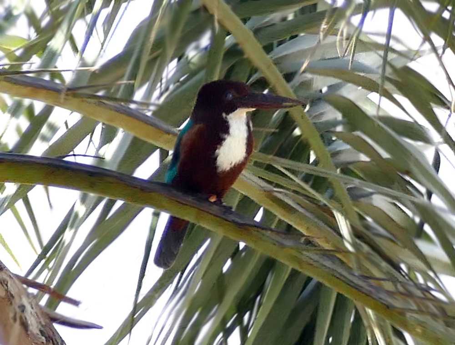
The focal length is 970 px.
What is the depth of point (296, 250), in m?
0.65
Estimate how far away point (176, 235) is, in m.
0.89
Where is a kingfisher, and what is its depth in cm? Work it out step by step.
Position in the image: (213, 149)
Edges: (155, 264), (245, 84)
Span in pixels = √((245 − 155)² + (264 − 84)²) = 201 px
Physical span ≈ 18.7 cm
Depth = focal length × physical span ÷ span in pixels = 970 × 18.7 ÷ 201 = 90.2 cm
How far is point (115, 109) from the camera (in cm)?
72.7
